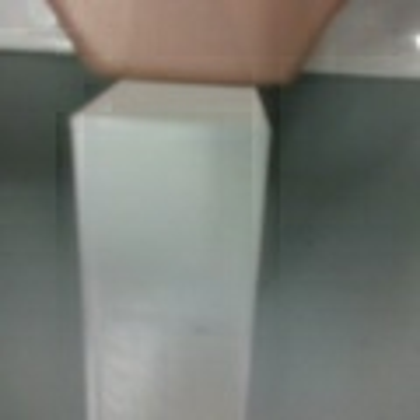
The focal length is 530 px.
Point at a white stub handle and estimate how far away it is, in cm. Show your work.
Pixel: (169, 264)
Opposite edges: (82, 250), (257, 250)
Size in the image = 257 − 82 = 175 px
True size ≈ 1.8 cm
Depth = focal length × true size / size in the image = 530 × 1.8 / 175 = 5.5 cm
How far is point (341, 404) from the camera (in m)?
0.157
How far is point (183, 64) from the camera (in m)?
0.073
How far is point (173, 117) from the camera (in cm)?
5.3
